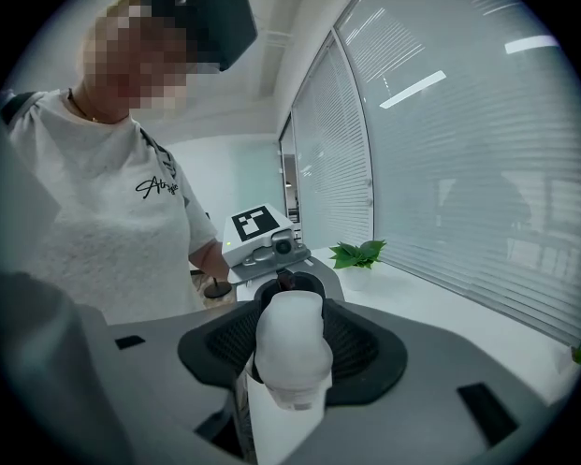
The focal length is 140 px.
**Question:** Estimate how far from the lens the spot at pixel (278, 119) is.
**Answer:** roughly 200.2 cm

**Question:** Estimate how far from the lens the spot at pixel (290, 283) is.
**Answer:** roughly 16.2 cm

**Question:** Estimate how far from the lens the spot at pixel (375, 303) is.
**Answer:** roughly 34.1 cm

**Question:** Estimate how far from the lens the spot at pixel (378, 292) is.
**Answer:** roughly 38.5 cm

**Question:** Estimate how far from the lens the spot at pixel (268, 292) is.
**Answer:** roughly 14.6 cm

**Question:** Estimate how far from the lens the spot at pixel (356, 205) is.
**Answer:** roughly 71.1 cm

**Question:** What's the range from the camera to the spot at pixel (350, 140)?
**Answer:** roughly 66.0 cm

